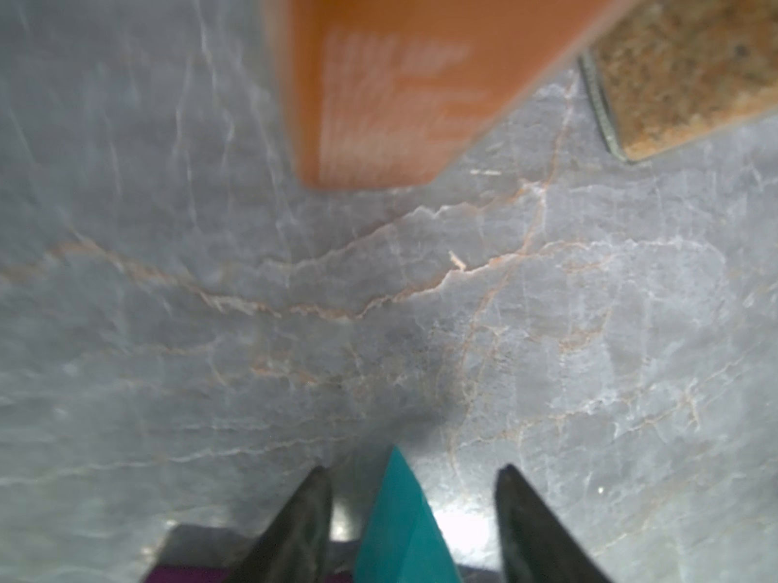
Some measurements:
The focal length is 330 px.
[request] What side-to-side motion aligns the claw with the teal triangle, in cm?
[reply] left by 0.2 centimeters
